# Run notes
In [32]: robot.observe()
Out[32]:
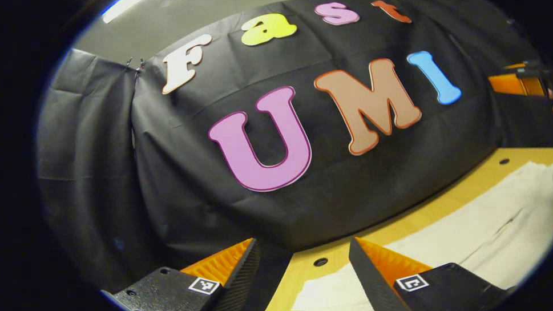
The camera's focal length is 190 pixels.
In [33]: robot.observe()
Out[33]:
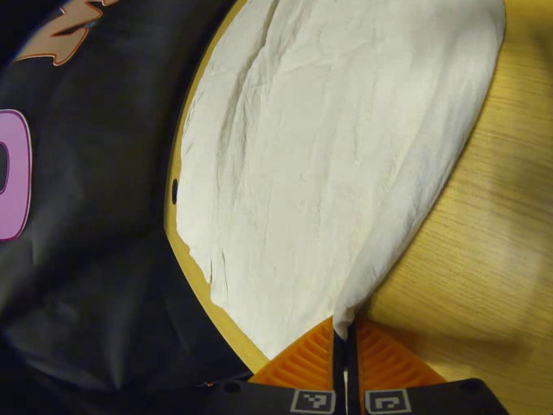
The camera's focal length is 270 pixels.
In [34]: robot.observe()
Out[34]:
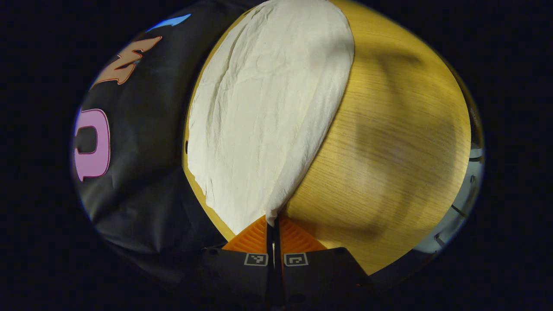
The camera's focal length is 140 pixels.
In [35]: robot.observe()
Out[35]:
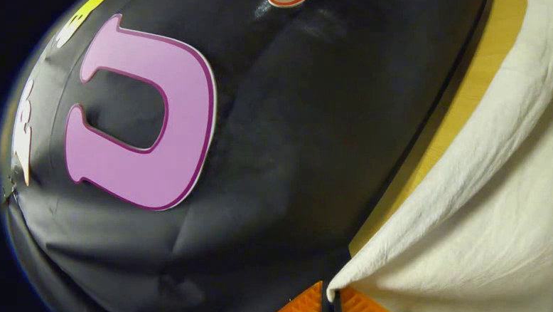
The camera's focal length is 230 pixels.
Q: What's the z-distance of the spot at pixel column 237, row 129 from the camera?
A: 12.4 inches
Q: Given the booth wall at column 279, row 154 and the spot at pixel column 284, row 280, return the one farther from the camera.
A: the spot at pixel column 284, row 280
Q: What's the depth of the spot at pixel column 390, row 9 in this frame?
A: 10.9 inches
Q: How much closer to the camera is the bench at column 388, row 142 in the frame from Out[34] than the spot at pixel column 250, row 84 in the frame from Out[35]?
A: 9.2 inches
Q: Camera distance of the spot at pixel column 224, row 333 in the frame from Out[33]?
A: 12.1 inches
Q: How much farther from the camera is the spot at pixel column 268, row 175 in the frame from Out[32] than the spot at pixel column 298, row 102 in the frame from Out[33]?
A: 12.9 inches
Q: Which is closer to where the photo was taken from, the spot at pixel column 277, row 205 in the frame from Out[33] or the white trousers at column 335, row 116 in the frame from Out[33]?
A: the white trousers at column 335, row 116 in the frame from Out[33]
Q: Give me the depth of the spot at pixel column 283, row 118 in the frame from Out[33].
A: 7.2 inches
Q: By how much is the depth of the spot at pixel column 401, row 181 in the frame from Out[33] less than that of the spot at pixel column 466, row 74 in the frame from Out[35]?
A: 7.5 inches
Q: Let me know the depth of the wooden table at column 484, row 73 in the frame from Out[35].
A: 9.6 inches
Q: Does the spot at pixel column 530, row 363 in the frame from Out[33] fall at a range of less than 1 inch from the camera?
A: no
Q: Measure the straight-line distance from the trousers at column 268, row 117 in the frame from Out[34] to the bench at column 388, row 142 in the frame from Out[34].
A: 4.5 inches
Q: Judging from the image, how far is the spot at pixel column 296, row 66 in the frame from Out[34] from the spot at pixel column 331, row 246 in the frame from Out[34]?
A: 7.9 inches
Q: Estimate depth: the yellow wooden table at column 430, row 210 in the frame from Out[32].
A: 16.4 inches
